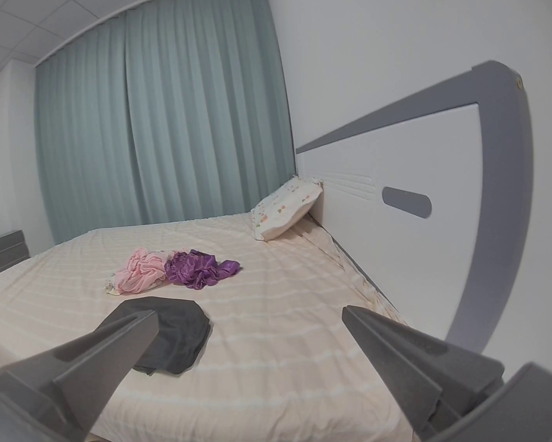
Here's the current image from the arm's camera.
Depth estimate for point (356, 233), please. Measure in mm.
623 mm
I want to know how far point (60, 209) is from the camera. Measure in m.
1.714 m
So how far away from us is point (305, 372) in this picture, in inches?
12.7 in
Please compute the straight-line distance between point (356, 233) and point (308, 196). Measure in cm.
37.0 cm
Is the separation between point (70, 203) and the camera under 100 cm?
No
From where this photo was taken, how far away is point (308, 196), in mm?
945 mm
